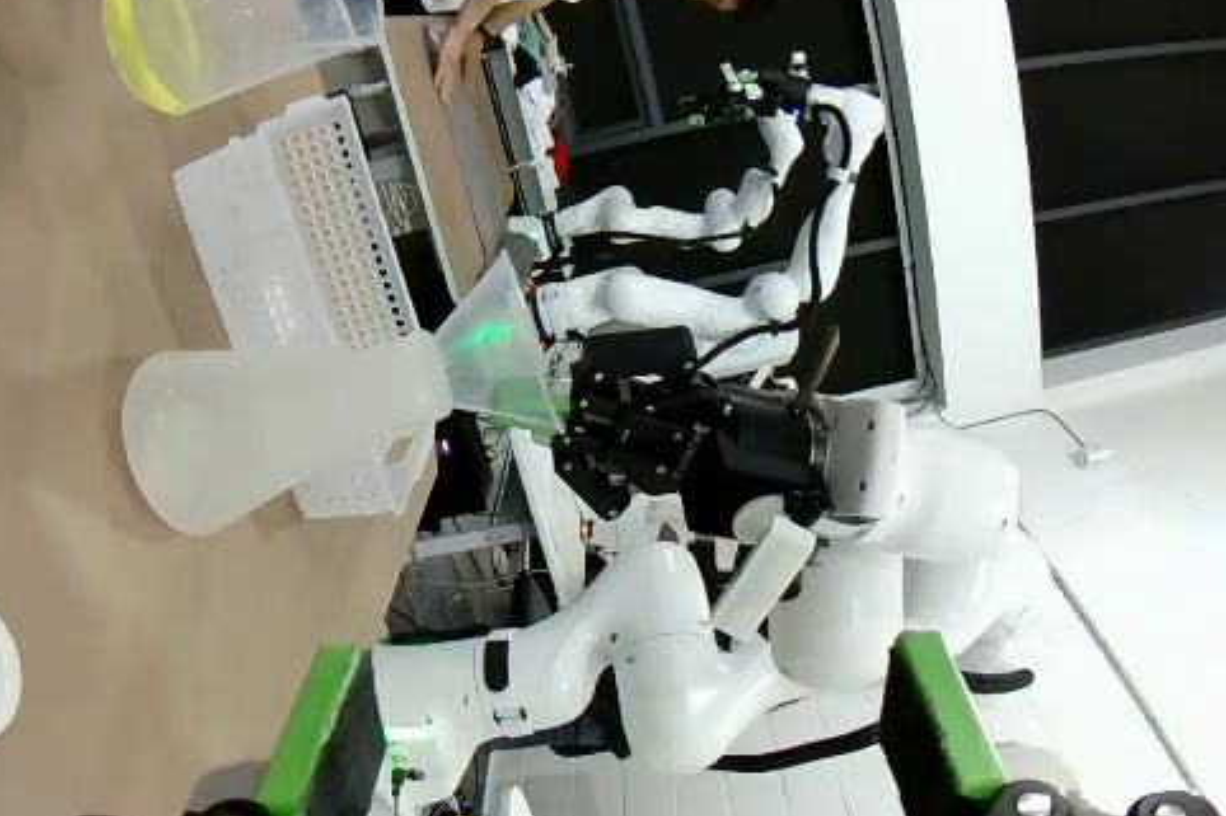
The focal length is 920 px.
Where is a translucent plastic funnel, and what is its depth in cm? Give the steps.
Pixel: (487, 339)
Edges: (446, 367), (537, 343)
Size in the image = √((537 - 446)² + (367 - 343)²) = 94 px
True size ≈ 4.7 cm
Distance from the camera = focal length · true size / size in the image = 920 · 4.7 / 94 = 46.0 cm
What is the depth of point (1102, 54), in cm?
427.5
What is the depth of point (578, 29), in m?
4.286
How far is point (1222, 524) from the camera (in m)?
3.628
